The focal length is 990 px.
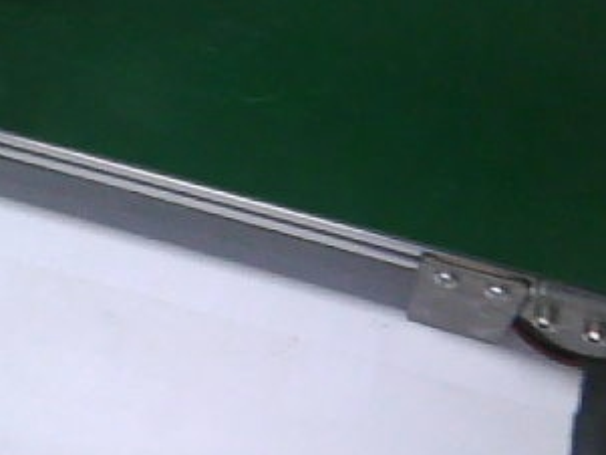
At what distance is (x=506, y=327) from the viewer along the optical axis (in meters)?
0.33

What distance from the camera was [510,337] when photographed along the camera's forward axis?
36.2cm

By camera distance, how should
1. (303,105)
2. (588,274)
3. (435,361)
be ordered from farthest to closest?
1. (435,361)
2. (303,105)
3. (588,274)

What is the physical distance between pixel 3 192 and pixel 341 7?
154 mm

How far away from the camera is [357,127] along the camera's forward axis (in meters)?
0.31

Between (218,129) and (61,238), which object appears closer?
(218,129)

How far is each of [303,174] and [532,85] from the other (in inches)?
3.09

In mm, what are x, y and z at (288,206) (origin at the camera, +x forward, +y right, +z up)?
(305, -4, 7)

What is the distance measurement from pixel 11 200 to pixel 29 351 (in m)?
0.06

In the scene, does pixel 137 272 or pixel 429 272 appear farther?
pixel 137 272

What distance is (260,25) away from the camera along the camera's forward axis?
327 mm

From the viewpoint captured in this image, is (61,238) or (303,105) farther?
(61,238)

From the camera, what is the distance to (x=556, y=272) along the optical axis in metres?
0.30

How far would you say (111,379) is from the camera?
358mm

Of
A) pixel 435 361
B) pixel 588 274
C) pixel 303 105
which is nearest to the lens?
pixel 588 274

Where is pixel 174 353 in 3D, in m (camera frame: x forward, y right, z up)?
(0.361, -0.047, -0.046)

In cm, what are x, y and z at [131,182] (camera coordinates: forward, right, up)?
(32.0, -5.6, 1.5)

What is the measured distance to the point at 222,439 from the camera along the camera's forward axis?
13.77 inches

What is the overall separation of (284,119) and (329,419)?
10.9 cm

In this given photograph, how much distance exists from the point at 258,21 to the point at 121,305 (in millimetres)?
118

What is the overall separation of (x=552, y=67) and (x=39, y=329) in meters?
0.20

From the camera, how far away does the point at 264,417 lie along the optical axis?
0.35m

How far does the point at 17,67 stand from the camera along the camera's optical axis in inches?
12.66
